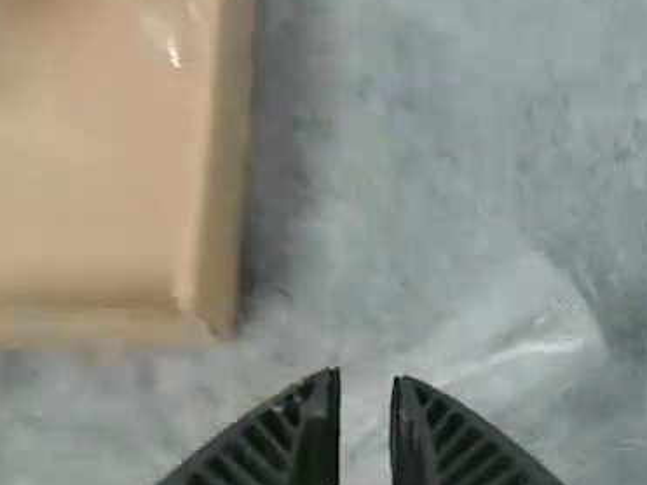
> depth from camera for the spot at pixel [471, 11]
The camera is 0.309 m from the spot at pixel [471, 11].
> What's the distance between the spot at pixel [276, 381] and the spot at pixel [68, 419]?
Best guess: 0.067 m.
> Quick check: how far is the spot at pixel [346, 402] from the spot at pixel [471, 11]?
Estimated: 0.162 m.
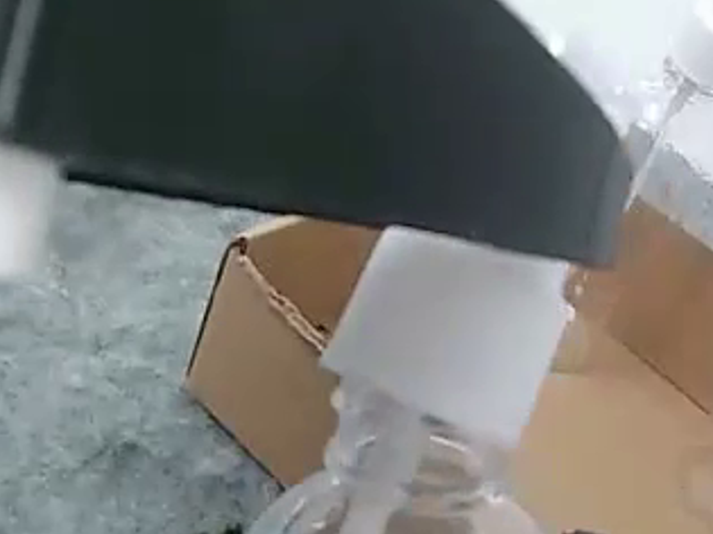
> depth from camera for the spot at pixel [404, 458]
The camera is 0.115 m from the spot at pixel [404, 458].
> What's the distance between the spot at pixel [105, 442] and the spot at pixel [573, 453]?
Best guess: 0.146 m.
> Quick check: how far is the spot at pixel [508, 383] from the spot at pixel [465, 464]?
Estimated: 0.011 m.
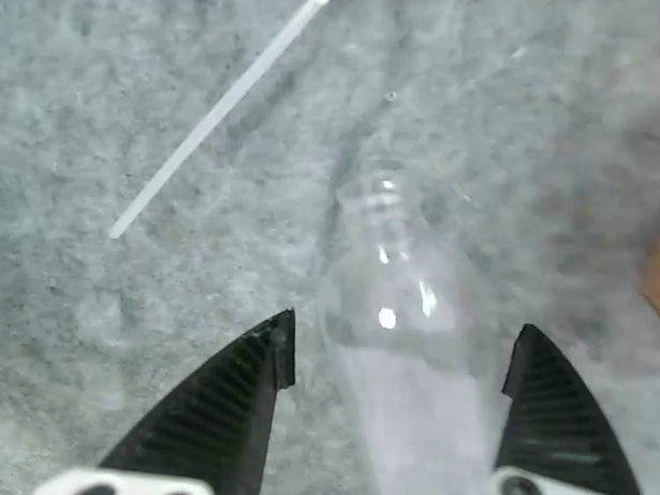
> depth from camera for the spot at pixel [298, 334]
The camera is 0.162 m from the spot at pixel [298, 334].
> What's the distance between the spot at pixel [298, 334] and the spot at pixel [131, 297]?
Best guess: 0.056 m.
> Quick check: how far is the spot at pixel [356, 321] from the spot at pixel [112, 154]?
Estimated: 0.087 m.
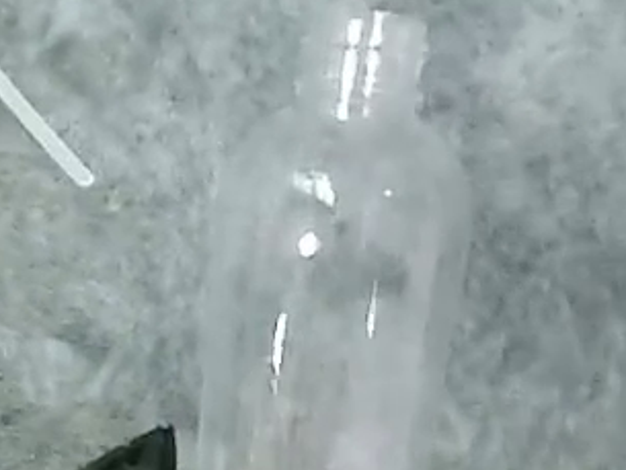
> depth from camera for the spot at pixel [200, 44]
The camera is 0.168 m from the spot at pixel [200, 44].
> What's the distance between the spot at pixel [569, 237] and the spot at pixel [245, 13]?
Best guess: 0.075 m.
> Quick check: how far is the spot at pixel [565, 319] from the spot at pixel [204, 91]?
Estimated: 0.084 m.
